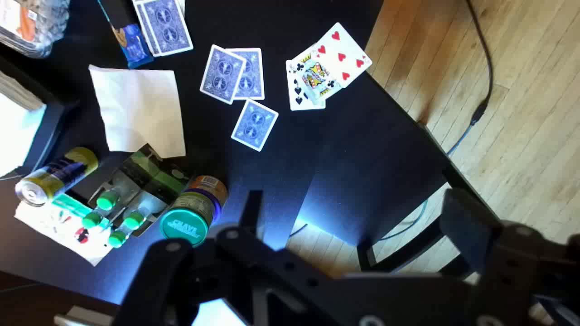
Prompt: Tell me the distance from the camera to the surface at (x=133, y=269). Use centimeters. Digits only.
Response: 82.8

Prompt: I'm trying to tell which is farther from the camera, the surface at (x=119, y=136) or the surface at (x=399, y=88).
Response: surface at (x=399, y=88)

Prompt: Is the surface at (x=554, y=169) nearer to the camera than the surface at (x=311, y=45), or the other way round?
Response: surface at (x=311, y=45)

